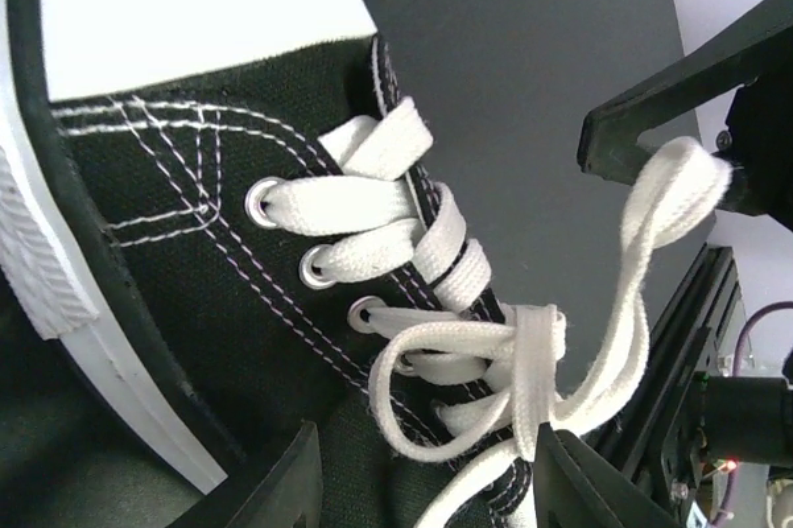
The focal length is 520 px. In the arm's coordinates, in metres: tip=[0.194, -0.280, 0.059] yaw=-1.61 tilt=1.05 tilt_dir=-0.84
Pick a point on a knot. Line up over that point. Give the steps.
Knot: at (533, 386)
Spot straight below the gripper: (408, 454)
Gap right in the picture: about 0.020 m
Gap up in the picture: about 0.013 m
Picture right, in the arm's axes = (cos(yaw), sin(yaw)) = (cos(-1.61), sin(-1.61)) = (-0.039, -0.999)
Picture up, in the arm's axes = (-sin(yaw), cos(yaw)) = (0.999, -0.039)
Move = gap right * picture right + gap up * picture up = 0.020 * (-0.039, -0.999) + 0.013 * (0.999, -0.039) = (0.012, -0.020) m
Target = tip + move = (0.194, -0.280) + (0.012, -0.020) = (0.206, -0.300) m
Length of the move = sqrt(0.012^2 + (-0.020)^2) = 0.023 m
Lined up before the move (within 0.02 m)? 0.023 >= 0.02, so no
